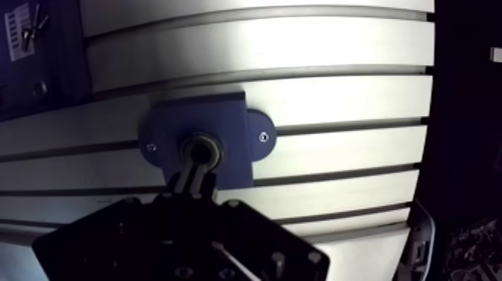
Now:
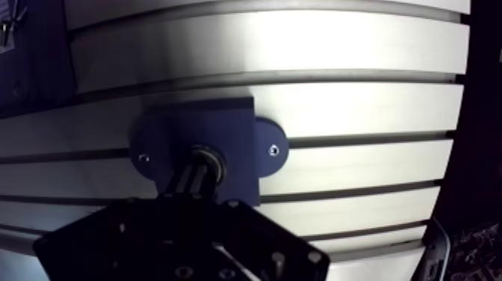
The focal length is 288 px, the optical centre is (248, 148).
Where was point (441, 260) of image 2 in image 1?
[427, 242]
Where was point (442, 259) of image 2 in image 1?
[428, 241]
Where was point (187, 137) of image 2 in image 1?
[190, 126]
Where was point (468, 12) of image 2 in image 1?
[432, 11]
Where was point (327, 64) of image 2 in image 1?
[307, 62]
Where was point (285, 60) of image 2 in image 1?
[271, 60]
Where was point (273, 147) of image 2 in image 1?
[263, 134]
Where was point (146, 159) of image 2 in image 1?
[153, 148]
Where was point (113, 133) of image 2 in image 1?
[124, 126]
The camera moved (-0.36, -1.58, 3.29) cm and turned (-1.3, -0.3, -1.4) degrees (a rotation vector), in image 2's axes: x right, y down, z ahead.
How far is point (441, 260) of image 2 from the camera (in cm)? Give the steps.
Same point in image 1: (427, 242)
Lens distortion: too large to triangulate
Depth ≈ 25.7 cm
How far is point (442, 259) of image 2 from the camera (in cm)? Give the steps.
Same point in image 1: (428, 241)
Lens distortion: too large to triangulate
Depth ≈ 25.6 cm
